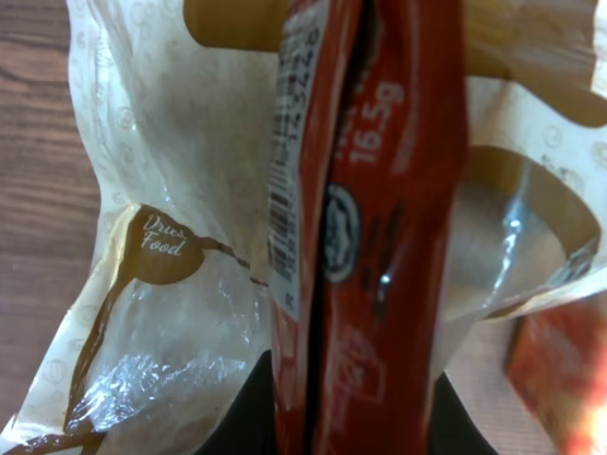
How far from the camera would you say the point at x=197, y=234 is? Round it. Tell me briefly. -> That's 15 centimeters.
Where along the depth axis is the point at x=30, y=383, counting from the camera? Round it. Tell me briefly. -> I'd estimate 18 centimeters.
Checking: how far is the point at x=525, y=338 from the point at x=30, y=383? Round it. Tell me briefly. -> ~21 centimeters
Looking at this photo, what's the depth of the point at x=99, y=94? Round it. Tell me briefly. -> 14 centimeters, roughly.
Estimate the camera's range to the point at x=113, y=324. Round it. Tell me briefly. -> About 15 centimeters.
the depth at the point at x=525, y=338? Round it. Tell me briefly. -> It's roughly 16 centimeters from the lens.
